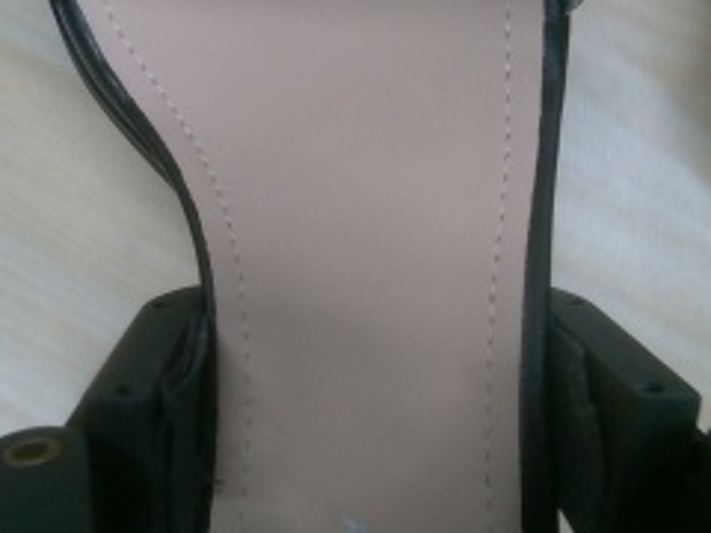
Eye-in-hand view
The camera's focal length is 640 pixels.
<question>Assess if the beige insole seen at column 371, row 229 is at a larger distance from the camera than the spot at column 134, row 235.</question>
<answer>nope</answer>
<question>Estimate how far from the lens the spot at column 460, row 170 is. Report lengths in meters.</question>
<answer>About 0.09 meters.</answer>
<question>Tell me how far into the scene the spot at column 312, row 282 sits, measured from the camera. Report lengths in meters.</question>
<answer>About 0.09 meters.</answer>
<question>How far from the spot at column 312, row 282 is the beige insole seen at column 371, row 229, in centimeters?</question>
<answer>~1 centimeter</answer>
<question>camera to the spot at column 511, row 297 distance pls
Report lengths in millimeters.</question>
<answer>Depth: 86 millimeters.</answer>
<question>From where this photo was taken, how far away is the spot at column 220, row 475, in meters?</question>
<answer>Somewhere near 0.08 meters.</answer>
